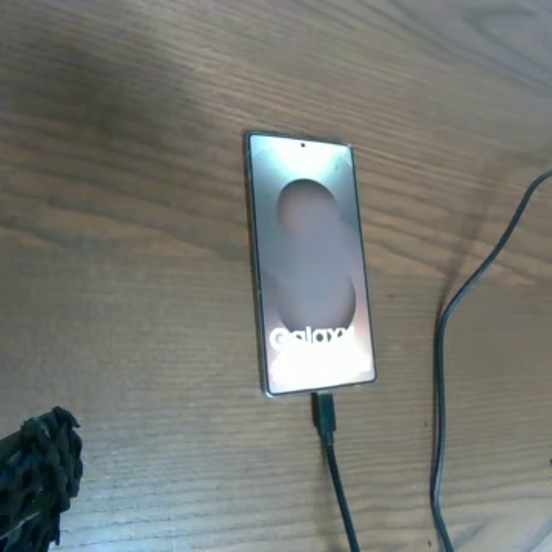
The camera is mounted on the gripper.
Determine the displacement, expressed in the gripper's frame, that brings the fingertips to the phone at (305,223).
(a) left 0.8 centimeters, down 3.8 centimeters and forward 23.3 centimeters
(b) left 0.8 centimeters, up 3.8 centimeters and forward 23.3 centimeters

(a) left 0.8 centimeters, down 3.8 centimeters and forward 23.3 centimeters

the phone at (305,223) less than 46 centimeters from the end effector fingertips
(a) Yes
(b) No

(a) Yes

